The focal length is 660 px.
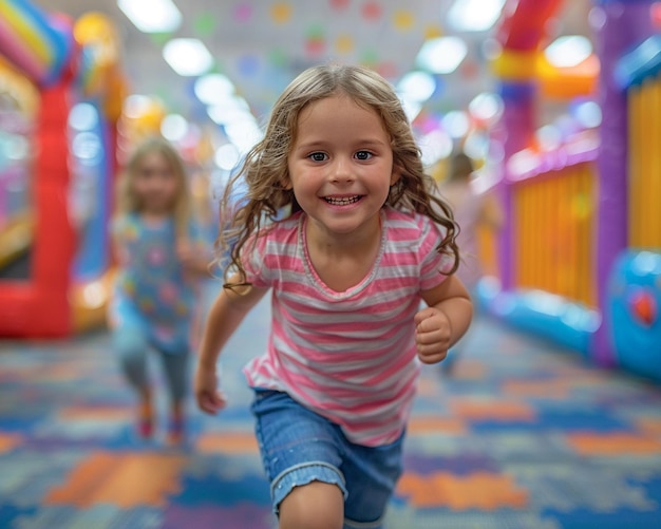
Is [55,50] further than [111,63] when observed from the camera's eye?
No

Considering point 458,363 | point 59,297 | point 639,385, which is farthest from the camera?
point 59,297

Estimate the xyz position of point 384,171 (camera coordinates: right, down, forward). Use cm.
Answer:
(9, -15, 110)

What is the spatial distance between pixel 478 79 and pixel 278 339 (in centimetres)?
1154

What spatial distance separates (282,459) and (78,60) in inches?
181

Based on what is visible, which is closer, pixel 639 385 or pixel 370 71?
pixel 370 71

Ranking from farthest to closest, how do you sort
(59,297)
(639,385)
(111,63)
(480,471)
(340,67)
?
(111,63)
(59,297)
(639,385)
(480,471)
(340,67)

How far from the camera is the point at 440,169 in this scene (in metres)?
12.1

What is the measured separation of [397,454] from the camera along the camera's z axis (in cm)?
132

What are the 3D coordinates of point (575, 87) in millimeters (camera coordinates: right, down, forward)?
(2738, -1979, 7414)

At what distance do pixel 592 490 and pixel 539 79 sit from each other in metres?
5.98

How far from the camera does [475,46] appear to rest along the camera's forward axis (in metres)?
9.74

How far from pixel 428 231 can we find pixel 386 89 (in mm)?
267

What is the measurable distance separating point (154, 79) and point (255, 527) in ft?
38.3

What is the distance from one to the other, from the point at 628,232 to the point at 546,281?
4.39 ft

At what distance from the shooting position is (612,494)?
74.5 inches

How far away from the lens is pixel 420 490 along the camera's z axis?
76.3 inches

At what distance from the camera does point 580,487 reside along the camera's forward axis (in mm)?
1959

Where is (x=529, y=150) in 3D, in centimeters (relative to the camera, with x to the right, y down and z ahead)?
(161, -92, 537)

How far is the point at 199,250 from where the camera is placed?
7.75 feet

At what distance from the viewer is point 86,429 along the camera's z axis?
2602 millimetres

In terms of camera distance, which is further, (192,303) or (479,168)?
(479,168)

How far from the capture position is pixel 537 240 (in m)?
5.15
